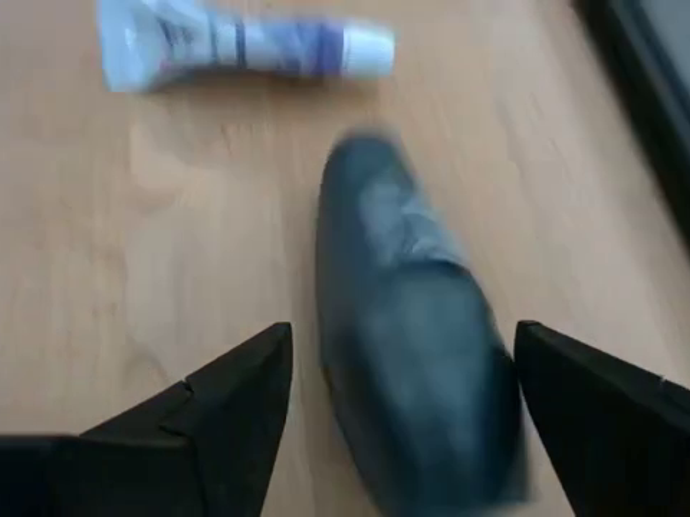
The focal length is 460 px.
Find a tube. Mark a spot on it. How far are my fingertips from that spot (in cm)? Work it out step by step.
Where the fingertips would meet: pixel (403, 340), depth ≈ 10.9 cm
Tube: pixel (168, 38), depth ≈ 14.4 cm
Forward = object depth - fingertip depth = 14.4 - 10.9 = 3.5 cm
Right of the fingertips ≈ -7.0 cm
Down from the fingertips ≈ -8.9 cm
Straight-line distance = √(forward² + right² + down²) = √(3.5² + (-7.0)² + (-8.9)²) = 11.9 cm
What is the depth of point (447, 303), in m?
0.106
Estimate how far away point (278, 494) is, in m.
0.118
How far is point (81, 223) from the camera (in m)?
0.135
